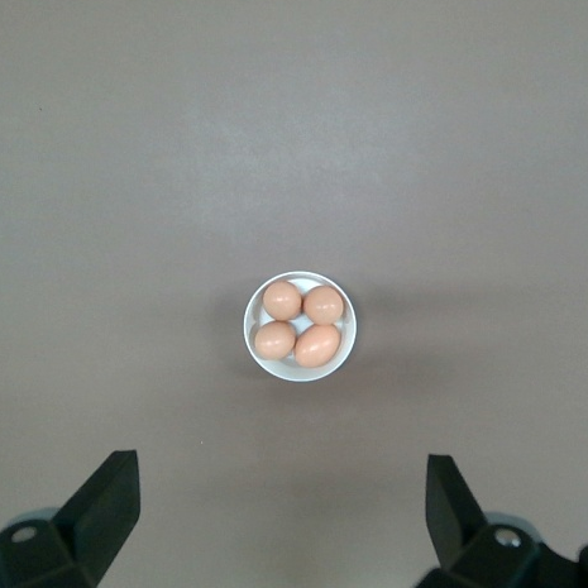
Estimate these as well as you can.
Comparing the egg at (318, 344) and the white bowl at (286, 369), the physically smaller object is the egg.
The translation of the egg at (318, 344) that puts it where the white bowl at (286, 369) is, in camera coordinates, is 0.035 m left, 0.030 m down and 0.020 m forward.
